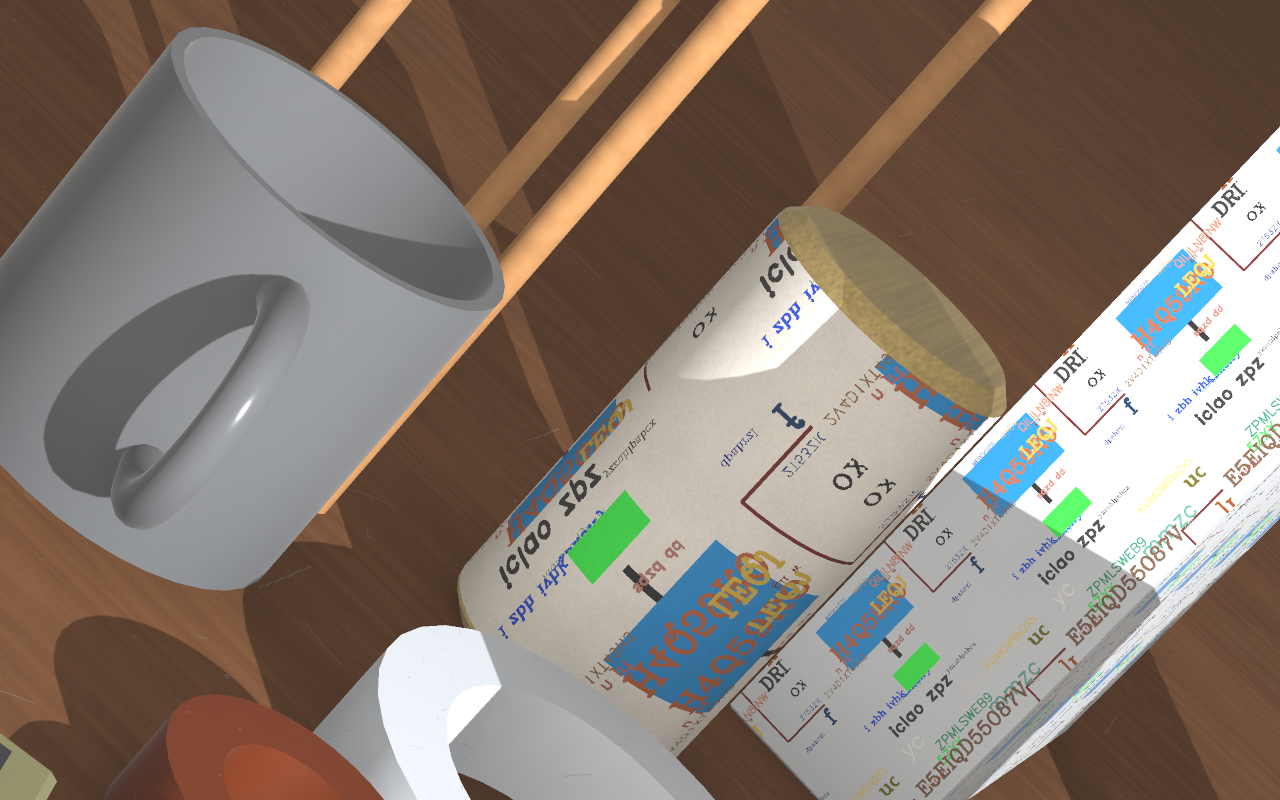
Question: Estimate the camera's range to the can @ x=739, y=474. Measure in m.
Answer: 0.617

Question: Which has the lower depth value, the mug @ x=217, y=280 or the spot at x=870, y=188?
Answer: mug @ x=217, y=280

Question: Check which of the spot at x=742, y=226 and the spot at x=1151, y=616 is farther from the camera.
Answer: spot at x=742, y=226

